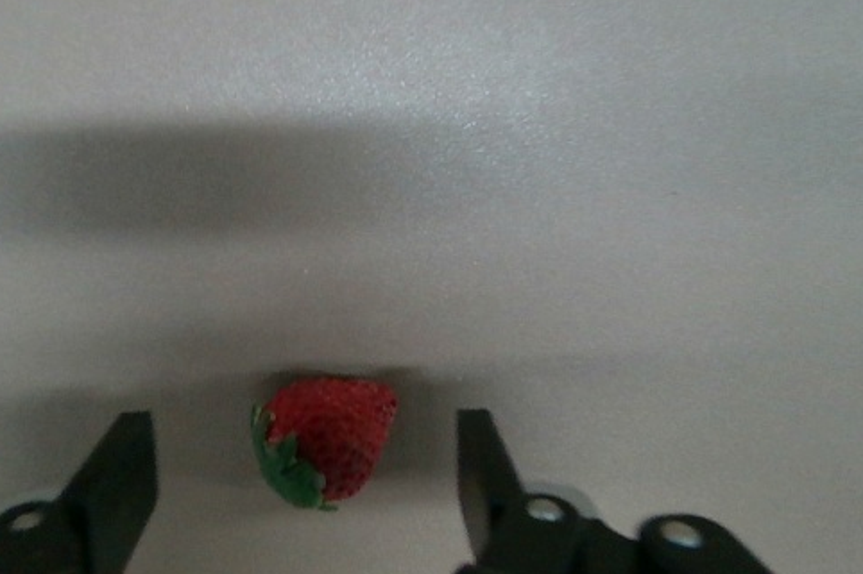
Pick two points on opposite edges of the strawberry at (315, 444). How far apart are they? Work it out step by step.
Actual size ≈ 3.1 cm
Edge pixels: (255, 444), (384, 444)
Size in pixels = 384 − 255 = 129 px
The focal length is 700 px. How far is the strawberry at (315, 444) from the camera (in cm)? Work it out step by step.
Depth = focal length × actual size / size in pixels = 700 × 3.1 / 129 = 16.8 cm
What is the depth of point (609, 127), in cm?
17.6
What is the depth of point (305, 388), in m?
0.171
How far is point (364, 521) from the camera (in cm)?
18.2
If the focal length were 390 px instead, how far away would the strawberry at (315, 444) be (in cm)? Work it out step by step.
Depth = focal length × actual size / size in pixels = 390 × 3.1 / 129 = 9.4 cm
